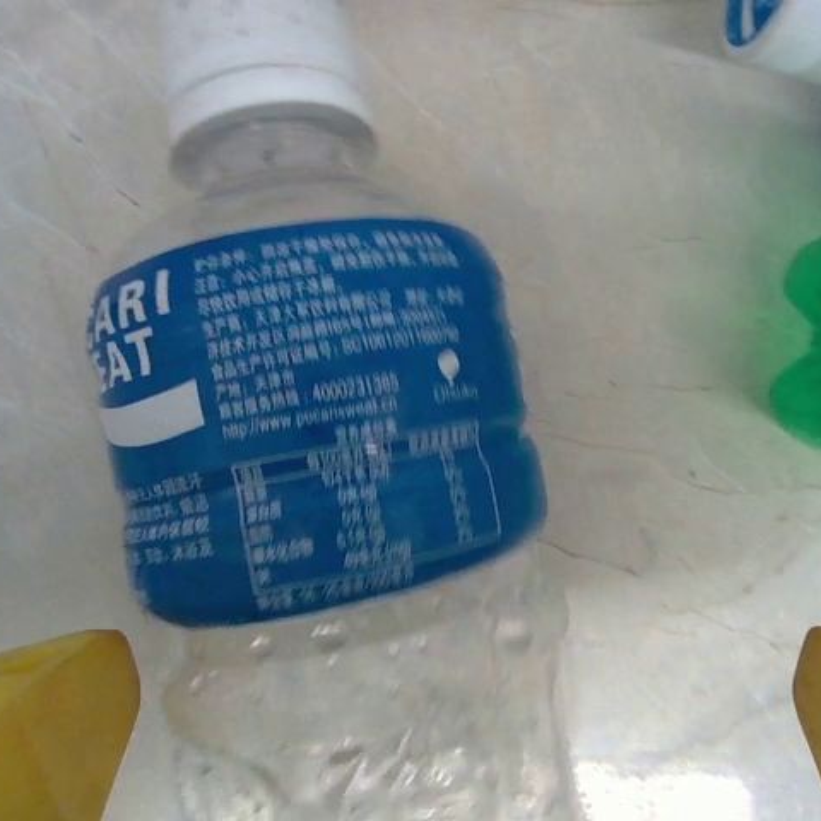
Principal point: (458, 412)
What is the 3D position of the blue-labelled bottle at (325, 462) relative to the camera, given as x, y, z in centimeters with axes x right, y down, z forward? -> -1.5, 0.6, 7.7
Compute the position of the blue label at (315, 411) relative to the camera in centimeters. Axis convention: x right, y down, z forward. -> -1.6, 0.0, 7.6
